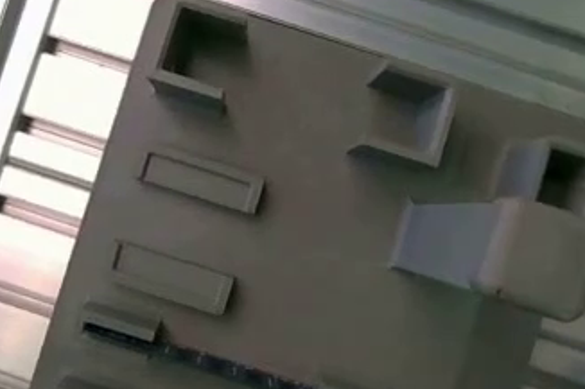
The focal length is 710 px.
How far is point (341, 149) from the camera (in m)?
0.330
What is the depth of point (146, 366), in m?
0.328
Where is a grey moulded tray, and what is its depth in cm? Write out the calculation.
Position in the image: (248, 289)
Edges: (92, 197), (533, 338)
Size in pixels = √((533 - 92)² + (338 - 197)²) = 463 px
Real size ≈ 21.5 cm
Distance from the camera = focal length × real size / size in pixels = 710 × 21.5 / 463 = 33.0 cm
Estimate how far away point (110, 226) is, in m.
0.330
